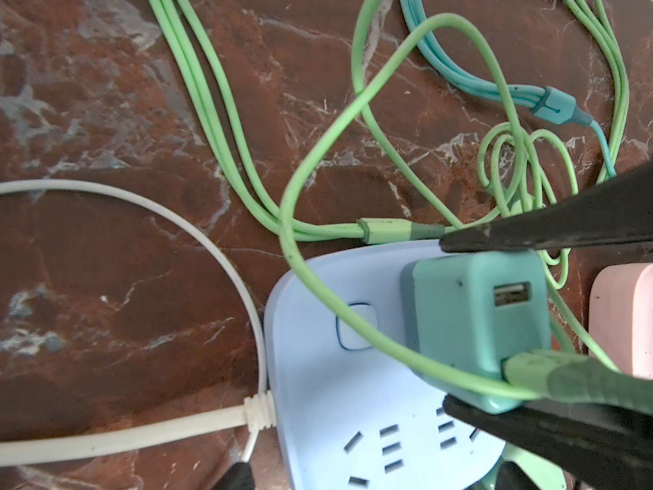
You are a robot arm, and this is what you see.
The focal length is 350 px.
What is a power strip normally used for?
Powering several devices at once
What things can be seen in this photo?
A power strip, a USB charger cube, green, blue and white cables, part of a pink object and dark gripper jaws are on or above a marbled surface.
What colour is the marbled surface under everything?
Reddish brown with pale veins
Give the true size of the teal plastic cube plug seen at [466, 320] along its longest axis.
~4.9 cm
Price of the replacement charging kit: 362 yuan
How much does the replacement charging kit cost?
The replacement charging kit costs 362 yuan.
